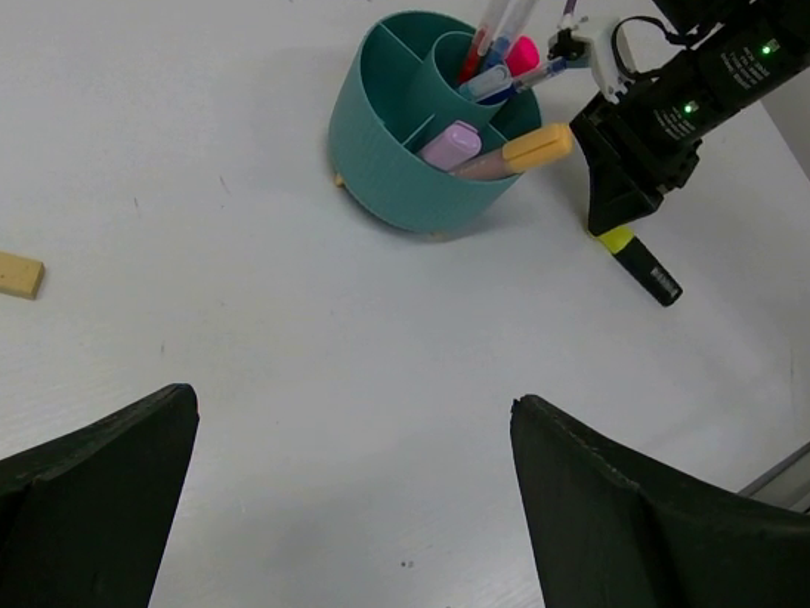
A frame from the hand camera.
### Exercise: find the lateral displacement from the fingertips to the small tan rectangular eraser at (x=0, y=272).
0.216 m to the left

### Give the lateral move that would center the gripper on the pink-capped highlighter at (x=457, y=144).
0.053 m to the right

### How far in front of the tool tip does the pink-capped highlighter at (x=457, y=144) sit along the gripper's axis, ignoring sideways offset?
0.222 m

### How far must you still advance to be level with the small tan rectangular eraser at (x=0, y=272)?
0.162 m

